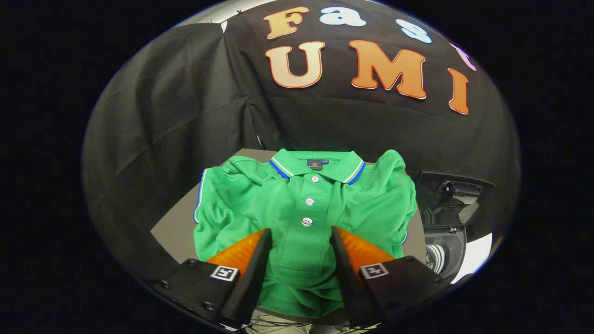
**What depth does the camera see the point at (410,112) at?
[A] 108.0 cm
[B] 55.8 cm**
[B] 55.8 cm

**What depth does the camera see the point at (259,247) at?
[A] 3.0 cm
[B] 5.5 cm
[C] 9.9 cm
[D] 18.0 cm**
[C] 9.9 cm

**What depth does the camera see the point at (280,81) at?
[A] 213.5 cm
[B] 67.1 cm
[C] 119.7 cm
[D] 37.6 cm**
[B] 67.1 cm

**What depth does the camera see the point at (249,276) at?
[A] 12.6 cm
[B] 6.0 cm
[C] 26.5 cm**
[B] 6.0 cm

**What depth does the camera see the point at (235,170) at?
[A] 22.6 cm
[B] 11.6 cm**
[A] 22.6 cm

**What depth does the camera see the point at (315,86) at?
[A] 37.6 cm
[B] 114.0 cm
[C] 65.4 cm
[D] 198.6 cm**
[C] 65.4 cm

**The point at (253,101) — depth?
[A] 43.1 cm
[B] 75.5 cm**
[B] 75.5 cm

